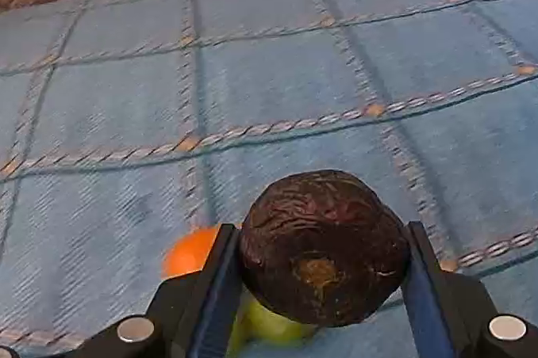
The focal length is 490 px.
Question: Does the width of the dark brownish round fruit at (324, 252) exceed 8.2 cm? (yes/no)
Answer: No

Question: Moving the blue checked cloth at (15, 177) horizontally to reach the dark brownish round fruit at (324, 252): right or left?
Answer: Right

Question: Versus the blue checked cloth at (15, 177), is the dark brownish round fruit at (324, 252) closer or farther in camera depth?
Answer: Closer

